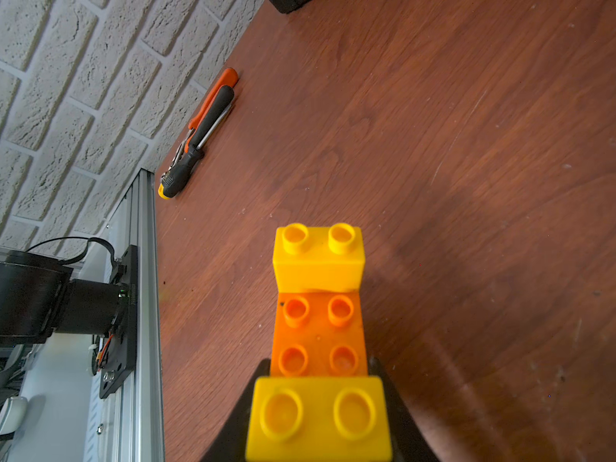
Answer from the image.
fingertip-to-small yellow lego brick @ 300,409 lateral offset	left by 0.5 centimetres
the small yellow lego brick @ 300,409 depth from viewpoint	5.6 centimetres
